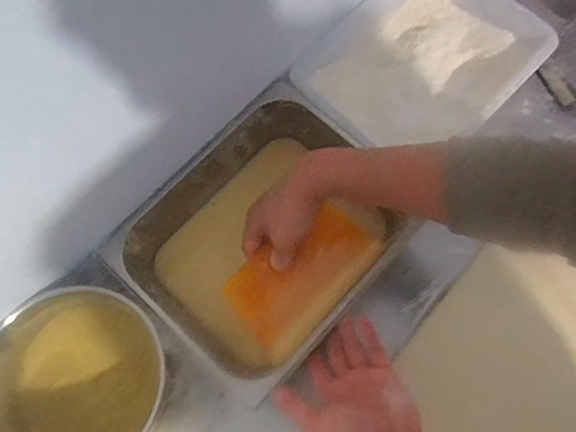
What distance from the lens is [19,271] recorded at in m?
0.53

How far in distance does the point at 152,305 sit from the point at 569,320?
1.697 ft

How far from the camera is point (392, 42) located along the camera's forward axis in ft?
2.33

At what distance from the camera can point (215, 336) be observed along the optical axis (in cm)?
59.3

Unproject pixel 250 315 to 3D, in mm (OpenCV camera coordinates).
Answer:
(-45, 119, 570)

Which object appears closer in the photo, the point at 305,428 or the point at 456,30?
the point at 305,428

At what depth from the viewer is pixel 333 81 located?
0.66 meters

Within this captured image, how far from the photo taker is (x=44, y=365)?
0.57m

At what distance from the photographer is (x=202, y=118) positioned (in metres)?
0.61

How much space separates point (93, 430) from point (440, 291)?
0.47 m

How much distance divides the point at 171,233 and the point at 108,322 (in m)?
0.14

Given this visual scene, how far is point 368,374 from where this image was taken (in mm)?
500

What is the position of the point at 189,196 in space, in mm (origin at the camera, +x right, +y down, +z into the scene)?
(-136, -27, 658)

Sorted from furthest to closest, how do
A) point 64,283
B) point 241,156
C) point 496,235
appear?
point 241,156 > point 64,283 > point 496,235

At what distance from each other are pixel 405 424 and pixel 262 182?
38.7cm

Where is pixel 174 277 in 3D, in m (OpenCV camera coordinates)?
(-0.159, 0.087, 0.671)

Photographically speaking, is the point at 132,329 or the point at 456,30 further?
the point at 456,30

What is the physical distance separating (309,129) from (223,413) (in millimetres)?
376

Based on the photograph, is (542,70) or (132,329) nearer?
(132,329)

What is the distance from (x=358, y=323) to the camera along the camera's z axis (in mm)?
541

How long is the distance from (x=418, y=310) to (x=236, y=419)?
274 mm

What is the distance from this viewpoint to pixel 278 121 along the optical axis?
64.0 cm

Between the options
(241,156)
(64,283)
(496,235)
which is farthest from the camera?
(241,156)
